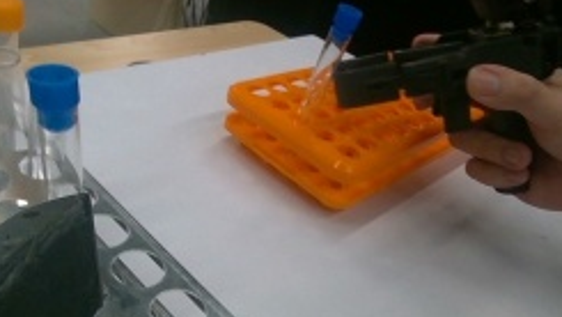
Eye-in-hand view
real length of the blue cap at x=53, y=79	2 centimeters
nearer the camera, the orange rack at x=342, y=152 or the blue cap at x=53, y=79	the blue cap
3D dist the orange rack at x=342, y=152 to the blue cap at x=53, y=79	21 centimeters
